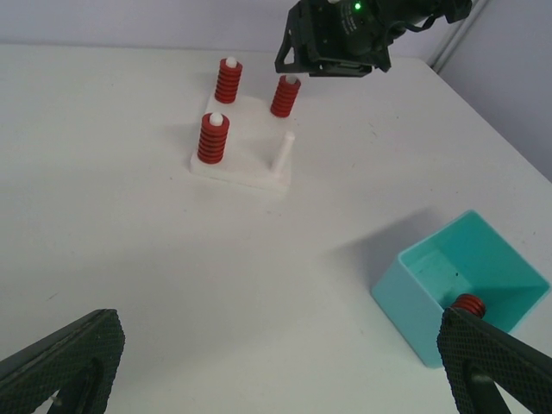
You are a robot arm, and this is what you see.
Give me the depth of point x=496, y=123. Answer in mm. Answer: 706 mm
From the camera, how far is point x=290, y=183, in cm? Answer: 42.1 cm
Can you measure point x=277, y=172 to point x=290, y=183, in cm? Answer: 2.6 cm
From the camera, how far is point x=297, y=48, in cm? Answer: 33.5 cm
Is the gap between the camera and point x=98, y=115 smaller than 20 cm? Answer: nope
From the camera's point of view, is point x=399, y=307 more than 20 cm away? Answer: yep
